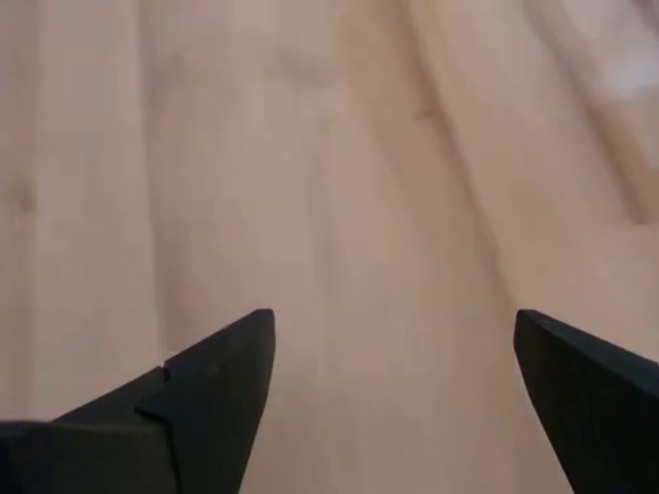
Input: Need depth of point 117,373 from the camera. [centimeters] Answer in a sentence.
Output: The range from the camera to point 117,373 is 16.6 centimeters.
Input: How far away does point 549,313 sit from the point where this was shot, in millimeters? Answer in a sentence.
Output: Measured from the camera, point 549,313 is 180 millimeters away.
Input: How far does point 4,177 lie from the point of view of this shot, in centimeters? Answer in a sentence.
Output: Point 4,177 has a depth from the camera of 19.3 centimeters.
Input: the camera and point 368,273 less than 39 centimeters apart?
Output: Yes.
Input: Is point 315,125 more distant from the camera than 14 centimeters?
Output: Yes.
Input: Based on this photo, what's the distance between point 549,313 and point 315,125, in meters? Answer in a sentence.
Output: The real-world distance between point 549,313 and point 315,125 is approximately 0.133 meters.
